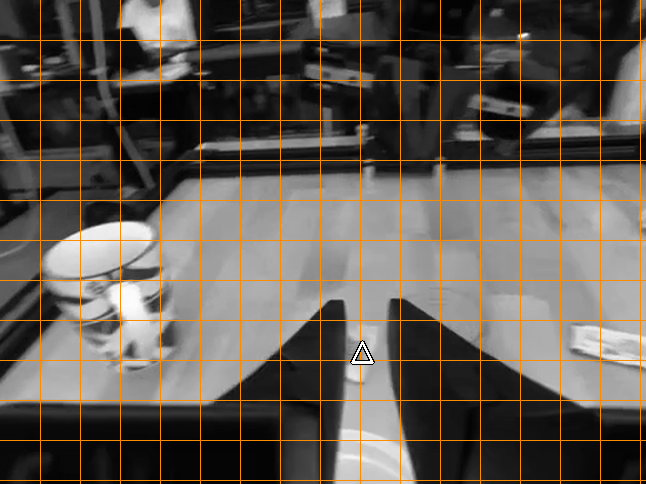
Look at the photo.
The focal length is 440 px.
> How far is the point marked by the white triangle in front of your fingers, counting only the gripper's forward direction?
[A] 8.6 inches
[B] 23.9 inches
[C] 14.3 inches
A
